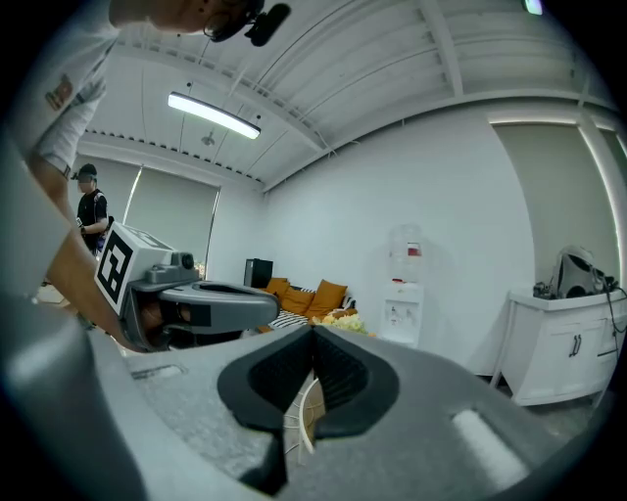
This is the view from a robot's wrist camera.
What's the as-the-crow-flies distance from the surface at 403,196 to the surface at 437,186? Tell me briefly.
~0.36m
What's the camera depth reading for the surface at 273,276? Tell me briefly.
Roughly 2.68m.
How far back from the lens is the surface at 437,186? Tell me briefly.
Roughly 1.11m from the viewpoint.
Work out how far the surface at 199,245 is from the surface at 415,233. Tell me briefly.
It comes to 3.40m.
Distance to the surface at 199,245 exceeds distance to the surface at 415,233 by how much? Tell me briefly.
1.43m.
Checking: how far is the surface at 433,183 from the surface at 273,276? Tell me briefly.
Close to 2.73m.
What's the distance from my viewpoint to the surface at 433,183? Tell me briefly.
Maybe 1.13m.
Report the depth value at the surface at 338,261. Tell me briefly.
Maybe 1.79m.
